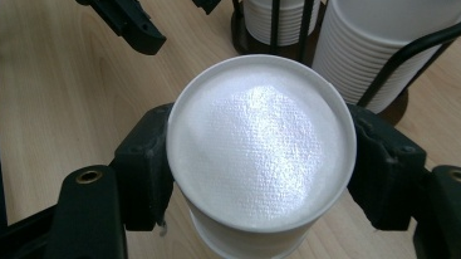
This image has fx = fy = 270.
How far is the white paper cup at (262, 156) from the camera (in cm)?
7.5
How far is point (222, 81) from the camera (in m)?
0.090
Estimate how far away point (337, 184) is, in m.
0.074
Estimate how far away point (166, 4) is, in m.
0.345
